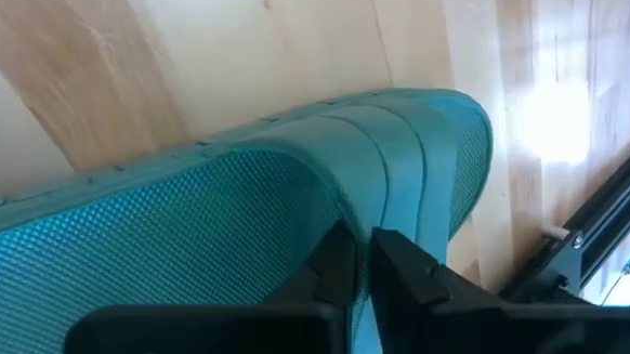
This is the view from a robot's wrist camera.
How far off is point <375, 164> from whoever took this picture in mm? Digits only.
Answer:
111
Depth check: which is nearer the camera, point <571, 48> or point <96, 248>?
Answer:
point <96, 248>
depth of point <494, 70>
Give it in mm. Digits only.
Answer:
215
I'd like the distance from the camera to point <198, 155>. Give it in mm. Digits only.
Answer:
121
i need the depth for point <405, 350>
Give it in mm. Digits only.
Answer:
68
